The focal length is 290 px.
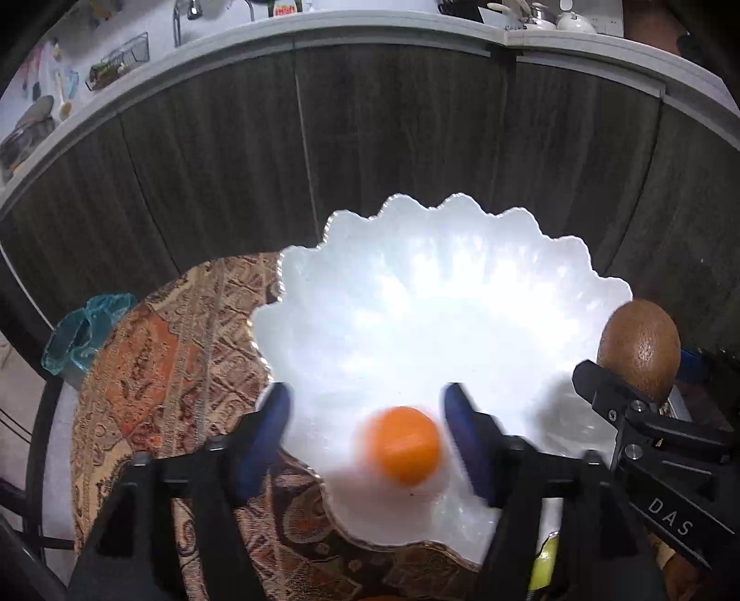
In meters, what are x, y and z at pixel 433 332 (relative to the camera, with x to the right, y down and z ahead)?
(0.054, 0.015, 0.228)

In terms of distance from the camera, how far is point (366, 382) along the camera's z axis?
7.62 inches

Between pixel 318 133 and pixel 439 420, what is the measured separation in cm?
54.4

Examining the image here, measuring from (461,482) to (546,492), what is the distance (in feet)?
0.316

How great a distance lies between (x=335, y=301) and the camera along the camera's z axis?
21.7 centimetres

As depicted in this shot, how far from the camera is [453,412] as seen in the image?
0.337ft

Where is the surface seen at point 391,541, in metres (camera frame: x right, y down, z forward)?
(0.009, 0.088, 0.084)

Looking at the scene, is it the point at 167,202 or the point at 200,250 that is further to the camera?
the point at 200,250

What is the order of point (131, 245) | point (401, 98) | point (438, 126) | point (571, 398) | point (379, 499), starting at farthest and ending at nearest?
point (131, 245) > point (438, 126) > point (401, 98) > point (571, 398) > point (379, 499)

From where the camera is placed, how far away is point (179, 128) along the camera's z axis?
1.278ft

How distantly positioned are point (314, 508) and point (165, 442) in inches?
4.95

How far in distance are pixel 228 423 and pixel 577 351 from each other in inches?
10.94

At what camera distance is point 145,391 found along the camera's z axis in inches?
7.44

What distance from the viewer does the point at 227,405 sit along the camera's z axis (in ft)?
0.615

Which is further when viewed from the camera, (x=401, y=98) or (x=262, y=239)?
(x=262, y=239)

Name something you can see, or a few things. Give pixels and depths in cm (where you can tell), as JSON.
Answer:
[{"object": "kiwi", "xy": [640, 351]}, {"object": "teal bag", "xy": [88, 330]}, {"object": "pale counter", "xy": [370, 29]}, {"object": "white bowl", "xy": [416, 296], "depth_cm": 24.9}, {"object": "patterned cloth", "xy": [175, 371], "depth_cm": 20.5}, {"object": "bowl run dark wood cabinets", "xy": [393, 137], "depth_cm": 50.8}]

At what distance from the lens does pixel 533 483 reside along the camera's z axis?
0.182 feet

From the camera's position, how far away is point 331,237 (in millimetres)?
224
